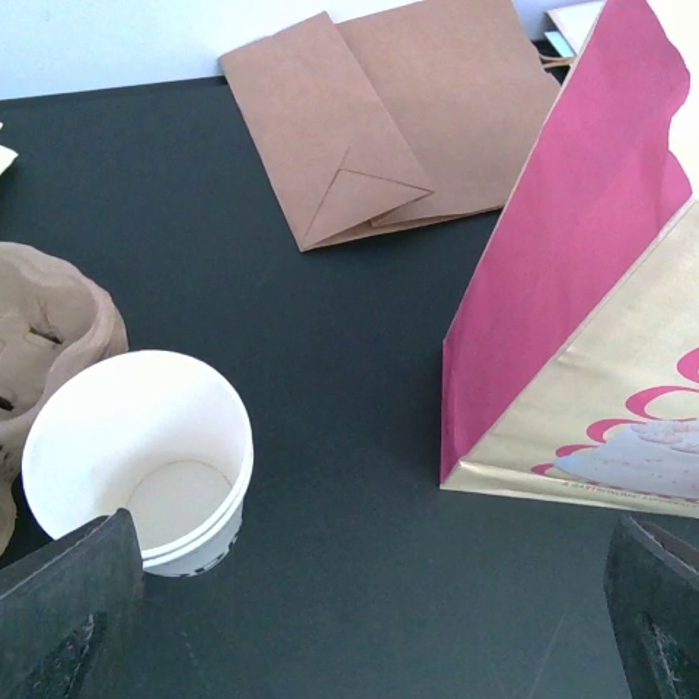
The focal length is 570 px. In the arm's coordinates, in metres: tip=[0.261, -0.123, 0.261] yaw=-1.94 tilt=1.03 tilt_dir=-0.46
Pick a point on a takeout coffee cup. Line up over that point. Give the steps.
Takeout coffee cup: at (144, 436)
Where the gripper would land: (312, 664)
Gap right in the image ≈ -0.095 m
Gap up in the image ≈ 0.098 m
Image right, in the arm's axes = (cos(yaw), sin(yaw)) = (cos(-1.94), sin(-1.94)) = (-0.361, -0.933)
Image up, in the arm's axes = (-sin(yaw), cos(yaw)) = (0.933, -0.361)
Move = gap right × image right + gap up × image up = -0.095 × (-0.361, -0.933) + 0.098 × (0.933, -0.361) = (0.126, 0.053) m
Goal = tip + move = (0.261, -0.123) + (0.126, 0.053) = (0.387, -0.070) m
Distance to move = √(0.126² + 0.053²) = 0.137 m
Already lined up (within 0.02 m)? 0.137 ≥ 0.02, so no
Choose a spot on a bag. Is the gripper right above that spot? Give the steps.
Bag: at (642, 331)
Where the gripper would land: (312, 664)
Gap right in the image ≈ 0.089 m
Gap up in the image ≈ 0.078 m
Image right, in the arm's axes = (cos(yaw), sin(yaw)) = (cos(-1.94), sin(-1.94)) = (-0.361, -0.933)
Image up, in the arm's axes = (-sin(yaw), cos(yaw)) = (0.933, -0.361)
Move = gap right × image right + gap up × image up = 0.089 × (-0.361, -0.933) + 0.078 × (0.933, -0.361) = (0.041, -0.111) m
Goal = tip + move = (0.261, -0.123) + (0.041, -0.111) = (0.302, -0.234) m
Distance to move = √(0.041² + (-0.111)²) = 0.118 m
Lined up (within 0.02 m)? 0.118 ≥ 0.02, so no
